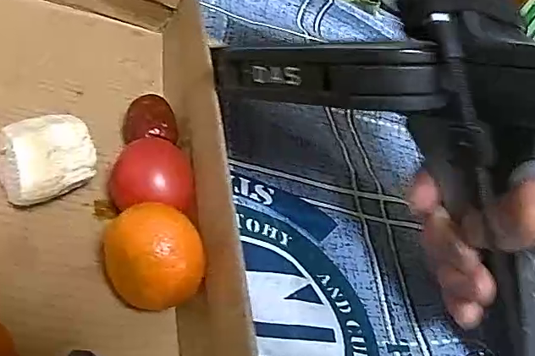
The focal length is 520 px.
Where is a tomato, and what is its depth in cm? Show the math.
Location: (154, 170)
Edges: (111, 171), (193, 177)
Apparent size = √((193 − 111)² + (177 − 171)²) = 82 px
True size ≈ 2.9 cm
Depth = focal length × true size / apparent size = 520 × 2.9 / 82 = 18.4 cm
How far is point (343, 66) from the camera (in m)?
0.157
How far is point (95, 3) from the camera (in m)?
0.252
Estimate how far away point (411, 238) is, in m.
0.268
